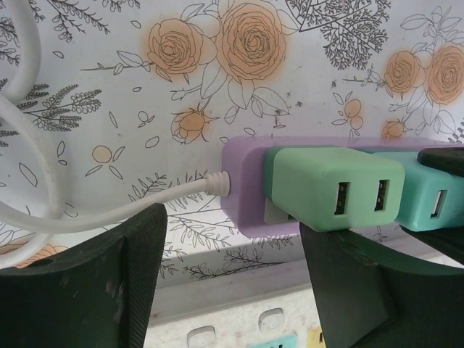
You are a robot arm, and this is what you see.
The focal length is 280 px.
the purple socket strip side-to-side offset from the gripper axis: right: 0.6 cm
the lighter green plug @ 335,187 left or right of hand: right
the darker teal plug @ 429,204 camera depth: 11.1 cm
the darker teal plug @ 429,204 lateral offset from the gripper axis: right: 7.8 cm
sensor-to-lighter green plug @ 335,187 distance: 9.7 cm
